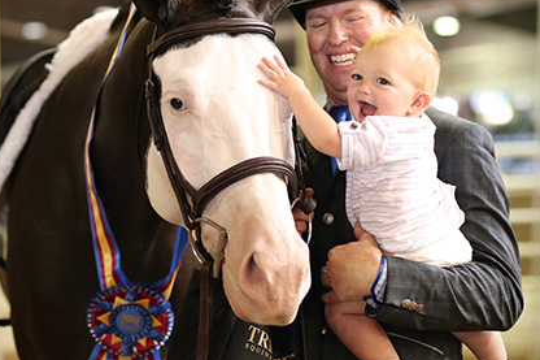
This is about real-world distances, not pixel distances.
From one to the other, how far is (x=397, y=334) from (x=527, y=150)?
561 centimetres

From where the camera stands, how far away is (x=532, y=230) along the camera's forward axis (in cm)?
547

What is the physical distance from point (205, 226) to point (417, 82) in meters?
0.41

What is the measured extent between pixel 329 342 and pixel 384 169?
1.06 ft

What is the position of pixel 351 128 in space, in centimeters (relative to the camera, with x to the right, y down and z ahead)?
(13, -8, 113)

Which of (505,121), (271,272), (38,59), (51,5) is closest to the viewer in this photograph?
(271,272)

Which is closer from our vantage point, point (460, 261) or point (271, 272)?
point (271, 272)

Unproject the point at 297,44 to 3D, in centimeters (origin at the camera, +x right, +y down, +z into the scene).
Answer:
(19, -94, 493)

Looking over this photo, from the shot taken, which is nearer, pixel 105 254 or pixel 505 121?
pixel 105 254

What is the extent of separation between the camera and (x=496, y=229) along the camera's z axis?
46.2 inches

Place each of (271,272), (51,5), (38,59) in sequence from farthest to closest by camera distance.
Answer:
1. (51,5)
2. (38,59)
3. (271,272)

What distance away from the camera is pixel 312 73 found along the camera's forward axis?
490 cm

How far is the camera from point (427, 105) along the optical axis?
3.86ft

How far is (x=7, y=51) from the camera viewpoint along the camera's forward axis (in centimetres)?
1297

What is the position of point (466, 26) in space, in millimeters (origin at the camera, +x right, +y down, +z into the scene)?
(2927, -2280, 10504)

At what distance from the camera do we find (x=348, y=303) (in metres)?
1.16

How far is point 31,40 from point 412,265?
12.2 metres

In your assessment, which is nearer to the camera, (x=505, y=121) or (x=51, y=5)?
(x=505, y=121)

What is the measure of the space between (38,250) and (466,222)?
92cm

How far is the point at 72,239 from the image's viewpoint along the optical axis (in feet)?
5.01

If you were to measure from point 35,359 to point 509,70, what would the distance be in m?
9.67

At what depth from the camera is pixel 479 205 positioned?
1175mm

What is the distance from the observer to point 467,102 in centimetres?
941
